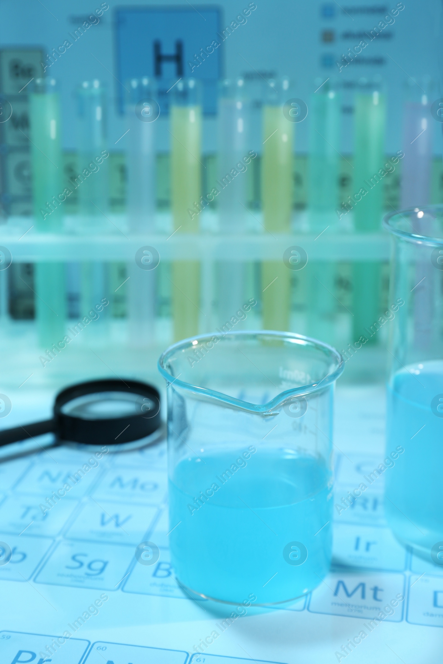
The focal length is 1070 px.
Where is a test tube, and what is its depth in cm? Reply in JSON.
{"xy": [47, 206], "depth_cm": 59.2}
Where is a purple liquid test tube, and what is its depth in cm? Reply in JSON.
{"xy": [417, 146], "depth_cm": 57.6}
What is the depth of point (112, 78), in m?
0.626
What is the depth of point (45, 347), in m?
0.612
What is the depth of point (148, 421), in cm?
54.1
